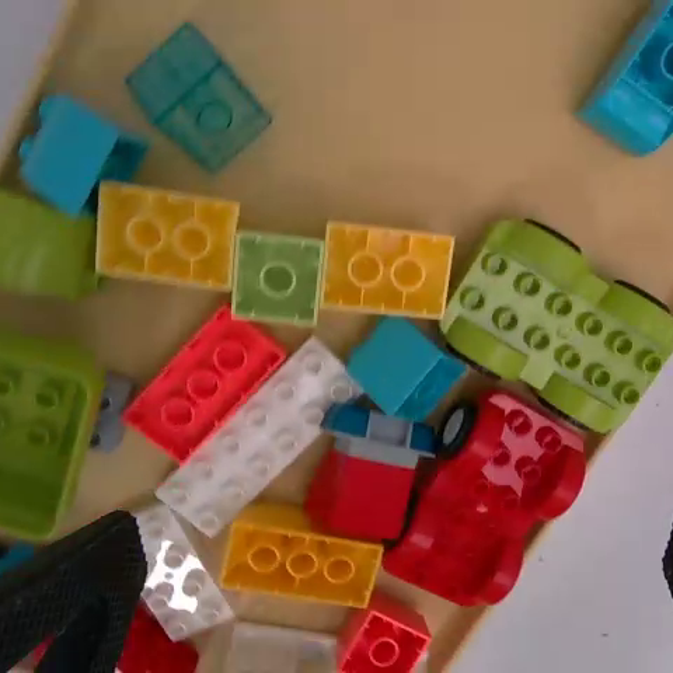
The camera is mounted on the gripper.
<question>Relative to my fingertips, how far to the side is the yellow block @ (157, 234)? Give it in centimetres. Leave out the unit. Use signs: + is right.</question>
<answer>-8.9</answer>
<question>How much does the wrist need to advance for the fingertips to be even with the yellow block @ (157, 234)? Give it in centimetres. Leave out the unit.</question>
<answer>12.2</answer>
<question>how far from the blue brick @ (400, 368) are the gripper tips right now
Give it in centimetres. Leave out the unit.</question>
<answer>12.4</answer>
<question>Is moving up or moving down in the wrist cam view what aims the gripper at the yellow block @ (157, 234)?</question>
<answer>up</answer>
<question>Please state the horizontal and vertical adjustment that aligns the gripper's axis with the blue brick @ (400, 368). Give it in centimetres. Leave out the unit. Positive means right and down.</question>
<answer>-0.2, 3.2</answer>
